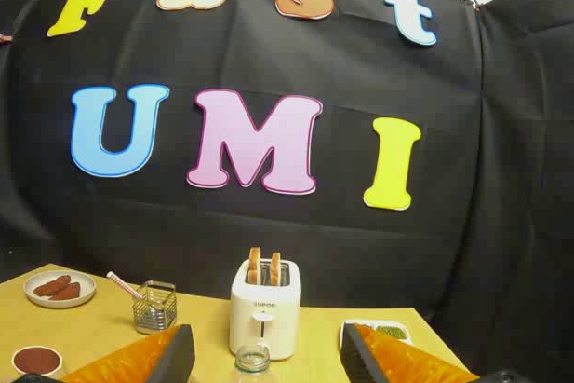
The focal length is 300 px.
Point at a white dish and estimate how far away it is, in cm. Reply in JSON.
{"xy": [38, 280], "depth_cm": 63.6}
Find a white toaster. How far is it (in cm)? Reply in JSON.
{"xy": [266, 305], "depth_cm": 47.4}
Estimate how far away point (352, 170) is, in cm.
82.2
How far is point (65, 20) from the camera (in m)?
0.743
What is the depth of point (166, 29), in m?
0.772
